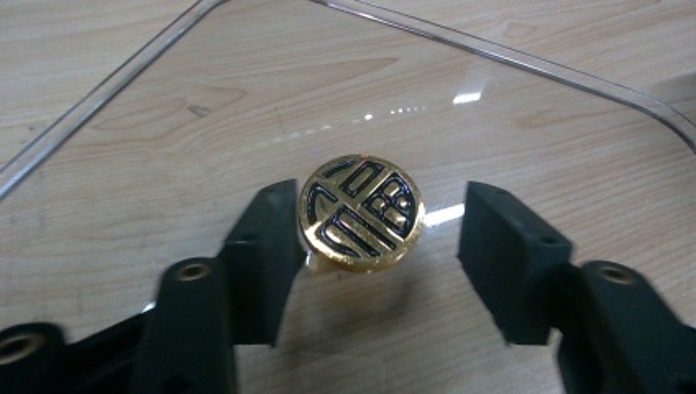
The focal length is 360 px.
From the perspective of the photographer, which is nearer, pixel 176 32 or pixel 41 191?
pixel 41 191

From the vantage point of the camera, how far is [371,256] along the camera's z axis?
8.8cm

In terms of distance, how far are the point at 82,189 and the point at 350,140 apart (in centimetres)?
10.1

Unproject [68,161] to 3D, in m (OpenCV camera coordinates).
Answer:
(-0.107, -0.014, 0.135)

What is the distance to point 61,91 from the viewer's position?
15.2 centimetres

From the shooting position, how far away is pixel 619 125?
15.8cm

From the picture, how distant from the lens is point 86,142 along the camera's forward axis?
0.139m

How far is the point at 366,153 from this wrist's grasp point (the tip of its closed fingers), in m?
0.039

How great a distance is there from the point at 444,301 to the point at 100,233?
11.8 centimetres

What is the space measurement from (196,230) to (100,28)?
12.6cm

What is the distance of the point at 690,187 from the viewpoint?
143 millimetres

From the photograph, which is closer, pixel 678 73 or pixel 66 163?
pixel 66 163

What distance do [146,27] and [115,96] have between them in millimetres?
47

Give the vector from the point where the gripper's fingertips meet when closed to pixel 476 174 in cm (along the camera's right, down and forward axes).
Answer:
(4.1, -1.6, 2.8)

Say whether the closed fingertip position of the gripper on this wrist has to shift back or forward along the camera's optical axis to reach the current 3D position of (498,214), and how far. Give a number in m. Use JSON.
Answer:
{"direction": "back", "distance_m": 0.031}

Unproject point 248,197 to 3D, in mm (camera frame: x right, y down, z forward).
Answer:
(-36, 0, 131)

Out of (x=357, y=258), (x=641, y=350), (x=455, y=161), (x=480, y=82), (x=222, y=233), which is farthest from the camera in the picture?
(x=480, y=82)

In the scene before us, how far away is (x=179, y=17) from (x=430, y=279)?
175mm

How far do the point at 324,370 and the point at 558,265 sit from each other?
0.230 ft

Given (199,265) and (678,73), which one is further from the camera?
(678,73)

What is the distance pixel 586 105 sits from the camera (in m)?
0.163

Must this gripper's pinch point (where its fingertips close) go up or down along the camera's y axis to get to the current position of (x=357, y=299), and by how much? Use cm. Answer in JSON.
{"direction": "down", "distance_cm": 2.5}

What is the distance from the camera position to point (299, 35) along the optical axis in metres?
0.177

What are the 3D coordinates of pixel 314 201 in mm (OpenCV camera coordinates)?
(-8, 1, 89)

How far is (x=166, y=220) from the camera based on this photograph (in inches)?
4.92

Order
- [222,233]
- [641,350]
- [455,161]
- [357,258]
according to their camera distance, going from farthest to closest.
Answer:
[455,161], [222,233], [357,258], [641,350]

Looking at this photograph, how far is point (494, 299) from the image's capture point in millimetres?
84
